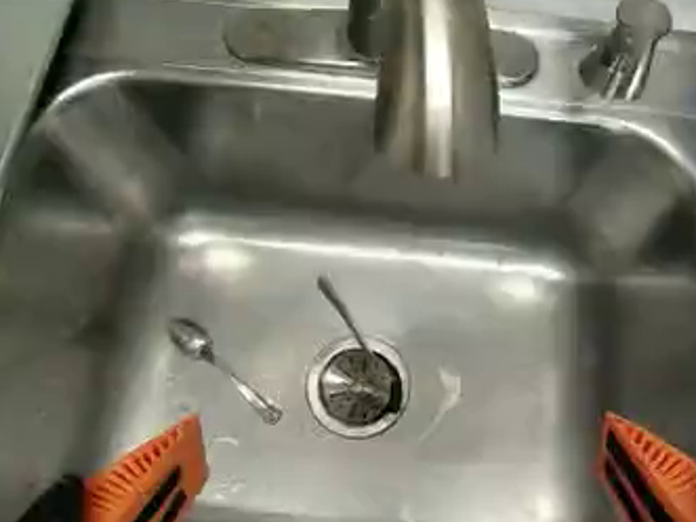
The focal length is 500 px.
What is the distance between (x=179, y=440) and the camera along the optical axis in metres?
0.166

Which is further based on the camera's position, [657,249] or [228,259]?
[228,259]

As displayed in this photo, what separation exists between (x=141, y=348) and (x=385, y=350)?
0.259m

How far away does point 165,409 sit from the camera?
1.755 ft

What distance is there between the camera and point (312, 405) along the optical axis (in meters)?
0.534

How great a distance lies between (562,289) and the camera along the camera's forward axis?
0.547m

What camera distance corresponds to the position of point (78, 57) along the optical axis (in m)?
0.449

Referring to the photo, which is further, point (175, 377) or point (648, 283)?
point (175, 377)

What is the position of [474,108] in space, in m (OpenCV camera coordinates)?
(0.048, -0.057, 0.191)

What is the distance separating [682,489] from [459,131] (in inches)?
5.45

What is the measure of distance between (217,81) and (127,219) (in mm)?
179

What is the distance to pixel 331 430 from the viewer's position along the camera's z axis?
20.55 inches

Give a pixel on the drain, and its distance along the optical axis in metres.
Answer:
[360, 388], 0.538 metres

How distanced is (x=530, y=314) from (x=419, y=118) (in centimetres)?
41.7

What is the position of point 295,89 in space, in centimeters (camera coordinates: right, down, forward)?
(-4.2, -13.9, 43.5)

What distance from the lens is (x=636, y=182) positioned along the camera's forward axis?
1.437 ft

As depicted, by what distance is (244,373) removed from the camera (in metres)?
0.549

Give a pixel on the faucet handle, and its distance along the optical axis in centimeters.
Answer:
[629, 45], 37.8 centimeters
